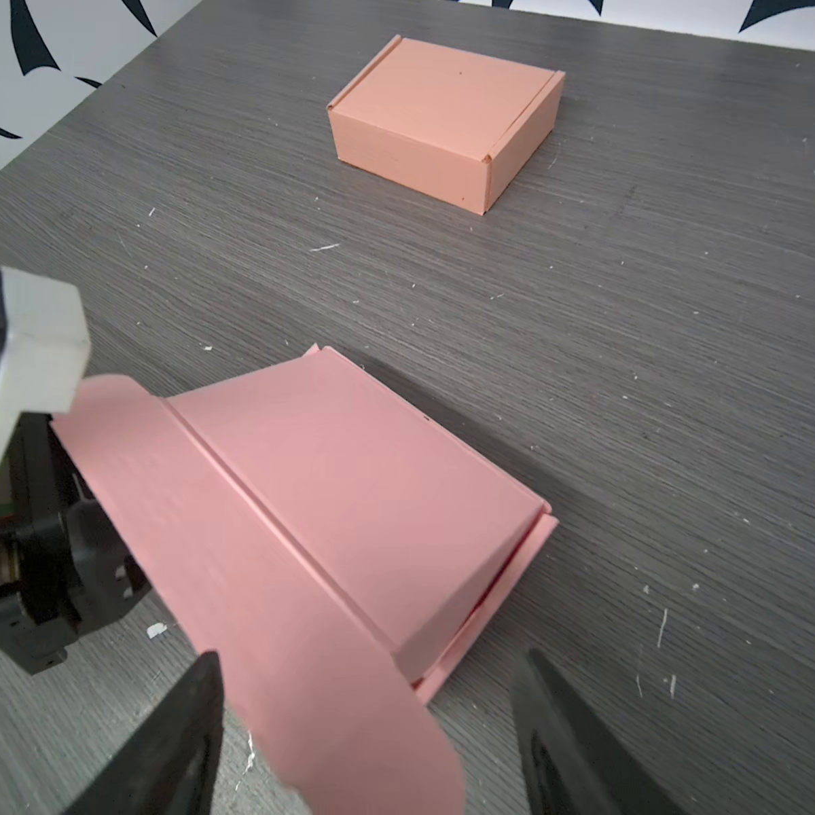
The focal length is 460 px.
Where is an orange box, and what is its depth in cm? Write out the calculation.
Location: (443, 117)
Edge pixels: (331, 101), (537, 147)
Size in the image = √((537 - 331)² + (147 - 101)²) = 211 px
Real size ≈ 16.7 cm
Distance from the camera = focal length × real size / size in the image = 460 × 16.7 / 211 = 36.4 cm
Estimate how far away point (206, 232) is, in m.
0.40
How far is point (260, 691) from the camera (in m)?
0.12
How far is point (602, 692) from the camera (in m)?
0.20
